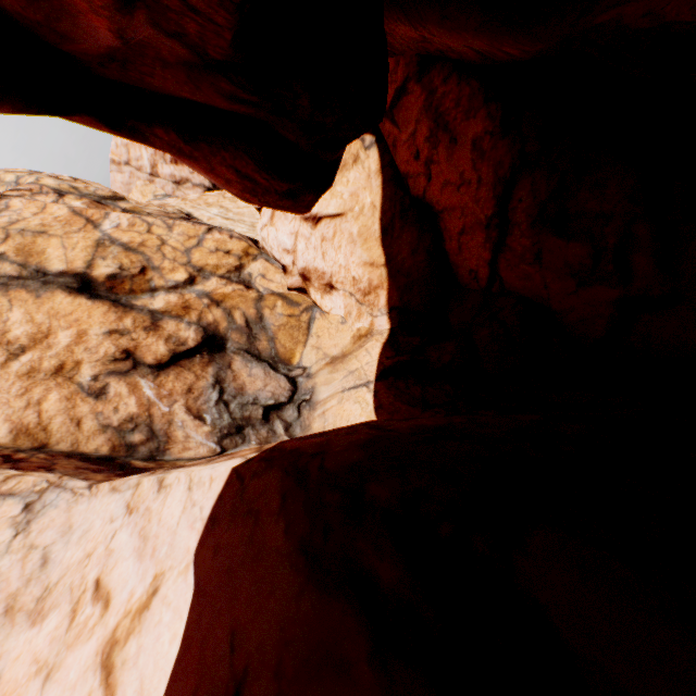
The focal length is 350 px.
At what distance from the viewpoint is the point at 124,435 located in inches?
464

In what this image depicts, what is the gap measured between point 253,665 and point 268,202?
580cm

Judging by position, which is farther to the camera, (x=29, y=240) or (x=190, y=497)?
(x=29, y=240)

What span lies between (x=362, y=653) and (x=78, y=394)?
42.6ft

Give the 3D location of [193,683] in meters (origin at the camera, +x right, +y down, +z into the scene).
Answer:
(-1.57, 3.40, 3.53)

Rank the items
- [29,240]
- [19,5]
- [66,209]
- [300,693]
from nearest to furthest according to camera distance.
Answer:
[19,5]
[300,693]
[29,240]
[66,209]

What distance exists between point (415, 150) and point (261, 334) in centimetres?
946

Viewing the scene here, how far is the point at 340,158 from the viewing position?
698 centimetres

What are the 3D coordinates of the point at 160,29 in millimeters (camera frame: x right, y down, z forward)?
(-1533, -2599, 2844)

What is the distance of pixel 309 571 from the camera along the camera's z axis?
3574mm

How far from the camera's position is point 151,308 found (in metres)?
14.1

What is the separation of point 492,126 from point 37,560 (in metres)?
14.4

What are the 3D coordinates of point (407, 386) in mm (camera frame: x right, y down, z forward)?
(1987, 1294, 11664)

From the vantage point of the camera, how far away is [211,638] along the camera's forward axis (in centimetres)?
371

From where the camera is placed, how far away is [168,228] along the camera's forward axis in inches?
634

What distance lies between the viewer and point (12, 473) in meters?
8.52

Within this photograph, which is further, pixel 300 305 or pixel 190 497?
pixel 300 305

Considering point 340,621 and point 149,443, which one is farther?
point 149,443

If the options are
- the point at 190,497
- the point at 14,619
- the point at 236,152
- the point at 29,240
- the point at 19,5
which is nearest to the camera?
the point at 19,5

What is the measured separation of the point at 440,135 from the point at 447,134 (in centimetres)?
26

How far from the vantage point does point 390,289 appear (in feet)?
45.1

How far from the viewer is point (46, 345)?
12273mm

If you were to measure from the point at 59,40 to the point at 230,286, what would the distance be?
1329cm
